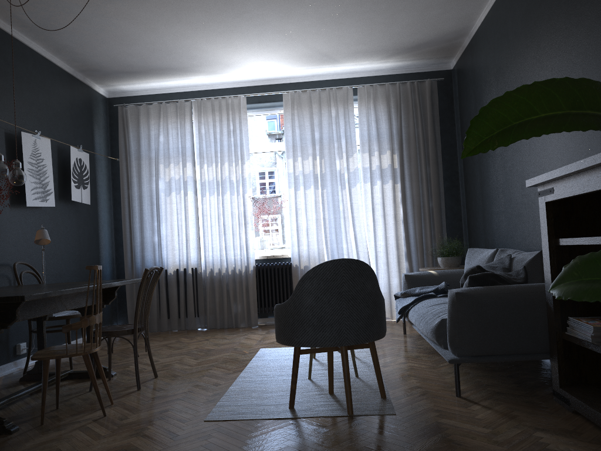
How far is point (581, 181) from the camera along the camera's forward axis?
2.28 m

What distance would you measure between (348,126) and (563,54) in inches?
119

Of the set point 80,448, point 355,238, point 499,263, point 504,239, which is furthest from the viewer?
point 355,238

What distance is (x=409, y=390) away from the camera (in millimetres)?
3075

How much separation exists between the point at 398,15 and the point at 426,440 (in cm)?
392

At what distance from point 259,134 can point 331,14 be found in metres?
2.20

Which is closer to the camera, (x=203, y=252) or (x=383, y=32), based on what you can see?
(x=383, y=32)

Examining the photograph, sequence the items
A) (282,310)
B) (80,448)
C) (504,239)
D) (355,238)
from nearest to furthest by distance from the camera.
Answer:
(80,448)
(282,310)
(504,239)
(355,238)

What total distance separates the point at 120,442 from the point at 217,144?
14.2ft

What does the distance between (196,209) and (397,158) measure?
8.12 ft

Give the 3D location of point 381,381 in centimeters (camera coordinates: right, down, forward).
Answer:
(46, 83, 294)

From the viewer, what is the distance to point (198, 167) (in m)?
6.29

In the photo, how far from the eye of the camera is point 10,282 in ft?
14.5

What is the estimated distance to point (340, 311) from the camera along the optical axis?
8.84ft

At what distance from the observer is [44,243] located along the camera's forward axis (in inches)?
160

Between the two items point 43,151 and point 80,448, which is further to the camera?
point 43,151

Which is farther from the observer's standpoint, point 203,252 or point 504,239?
point 203,252

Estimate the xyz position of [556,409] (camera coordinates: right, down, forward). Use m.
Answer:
(1.27, 0.87, 2.58)

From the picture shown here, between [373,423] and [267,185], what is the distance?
4.43 meters

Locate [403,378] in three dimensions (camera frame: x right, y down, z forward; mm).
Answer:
(667, 936, 3368)

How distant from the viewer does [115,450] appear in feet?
7.84

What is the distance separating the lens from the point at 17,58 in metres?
4.73

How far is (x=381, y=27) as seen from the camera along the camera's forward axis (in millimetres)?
5098
